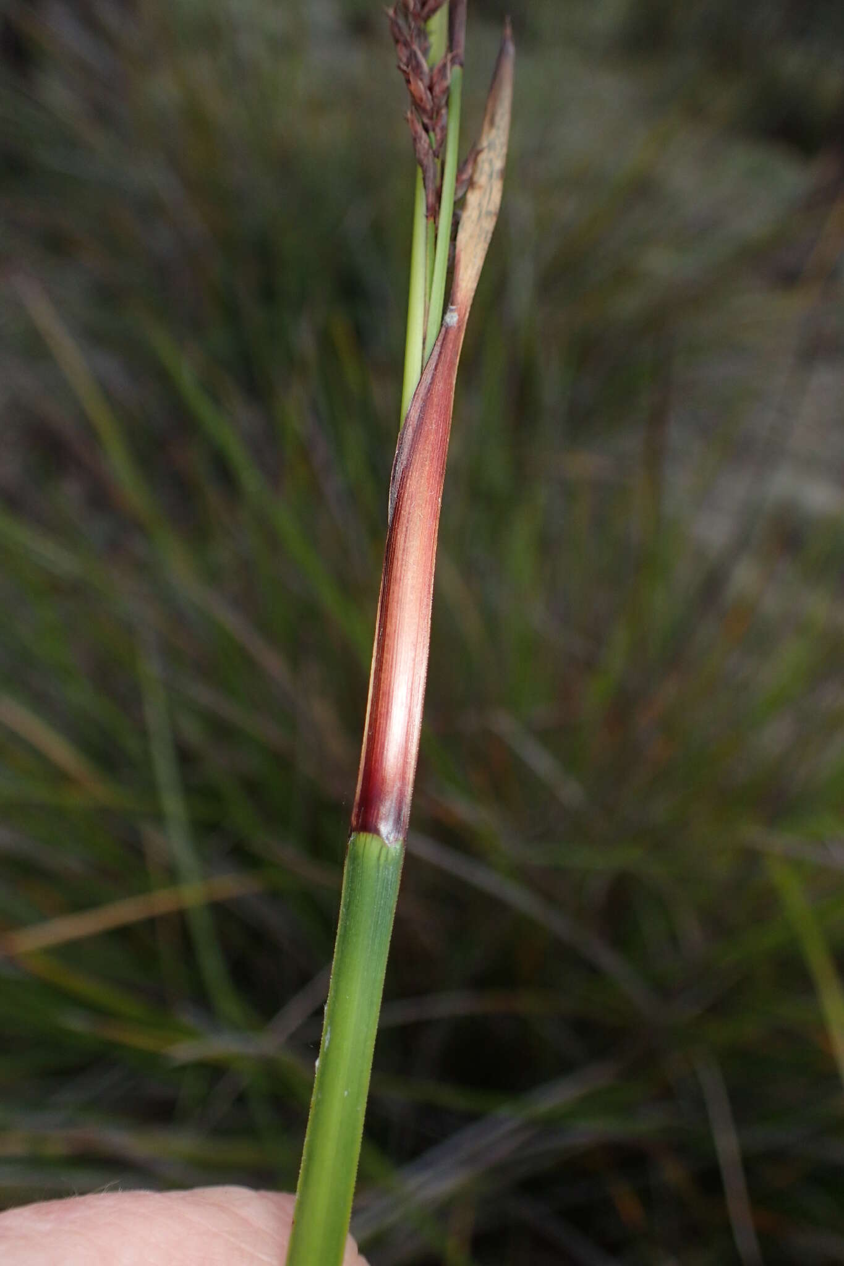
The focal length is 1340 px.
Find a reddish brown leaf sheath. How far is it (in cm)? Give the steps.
Position in the image: (422, 512)
Edge pixels: (371, 828), (510, 37)
Size in the image = sqrt((510 - 371)**2 + (828 - 37)**2) = 803 px
Actual size ~ 7.3 cm
Depth = focal length * actual size / size in the image = 1340 * 7.3 / 803 = 12.2 cm
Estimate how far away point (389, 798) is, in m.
0.121
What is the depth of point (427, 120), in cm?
12.0
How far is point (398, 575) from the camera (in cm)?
12.2
